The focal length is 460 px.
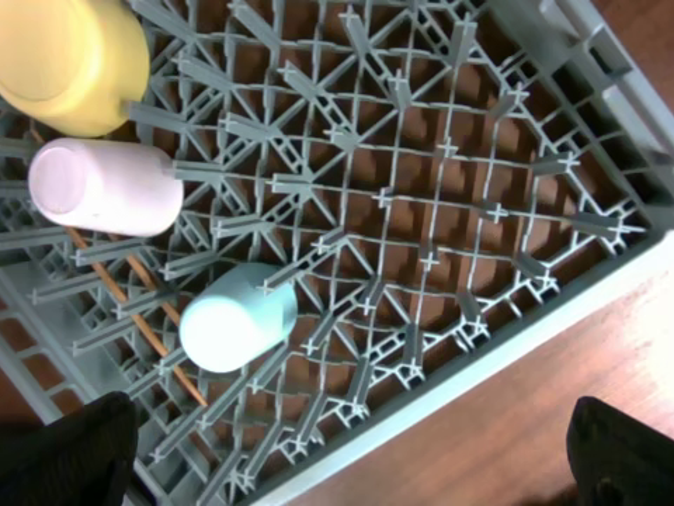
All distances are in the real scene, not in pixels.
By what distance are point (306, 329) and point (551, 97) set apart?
0.28 metres

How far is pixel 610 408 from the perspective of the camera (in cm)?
8.3

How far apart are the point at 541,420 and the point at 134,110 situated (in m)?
0.42

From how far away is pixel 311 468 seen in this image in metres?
0.42

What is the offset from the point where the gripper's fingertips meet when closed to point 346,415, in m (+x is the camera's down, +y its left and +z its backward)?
(0.114, -0.006, -0.323)

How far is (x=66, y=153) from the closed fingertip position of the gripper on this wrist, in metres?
0.29

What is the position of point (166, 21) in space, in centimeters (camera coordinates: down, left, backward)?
(-18.2, 13.4, -36.1)

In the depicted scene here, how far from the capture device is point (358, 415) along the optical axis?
1.363 ft

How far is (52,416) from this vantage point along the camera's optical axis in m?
0.37

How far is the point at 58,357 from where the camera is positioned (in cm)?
40.6

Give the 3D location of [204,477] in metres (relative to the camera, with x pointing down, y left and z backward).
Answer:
(0.221, 0.130, -0.451)

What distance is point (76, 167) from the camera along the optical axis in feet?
0.98

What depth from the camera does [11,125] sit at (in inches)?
17.26

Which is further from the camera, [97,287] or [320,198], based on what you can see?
[97,287]

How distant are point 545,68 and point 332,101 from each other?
167 millimetres

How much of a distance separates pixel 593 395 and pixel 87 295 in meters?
0.48

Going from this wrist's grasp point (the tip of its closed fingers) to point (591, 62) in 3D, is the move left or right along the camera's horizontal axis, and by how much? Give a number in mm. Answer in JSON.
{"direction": "right", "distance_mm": 160}

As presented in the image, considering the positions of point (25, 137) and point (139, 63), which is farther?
point (25, 137)

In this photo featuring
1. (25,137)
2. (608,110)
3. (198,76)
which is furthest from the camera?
(25,137)

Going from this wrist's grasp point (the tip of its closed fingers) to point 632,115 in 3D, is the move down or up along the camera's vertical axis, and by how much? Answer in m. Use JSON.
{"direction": "up", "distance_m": 0.123}

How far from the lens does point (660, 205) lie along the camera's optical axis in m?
0.32

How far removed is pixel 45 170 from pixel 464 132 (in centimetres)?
30.4

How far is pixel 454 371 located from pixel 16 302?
386 millimetres

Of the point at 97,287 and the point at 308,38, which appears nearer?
the point at 308,38

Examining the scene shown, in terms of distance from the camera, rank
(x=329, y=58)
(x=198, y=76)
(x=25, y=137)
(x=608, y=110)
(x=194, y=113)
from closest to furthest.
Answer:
1. (x=608, y=110)
2. (x=198, y=76)
3. (x=329, y=58)
4. (x=194, y=113)
5. (x=25, y=137)

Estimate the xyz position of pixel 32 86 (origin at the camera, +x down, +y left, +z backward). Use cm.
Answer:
(-12.1, 22.1, -33.5)

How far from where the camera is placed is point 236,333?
12.55 inches
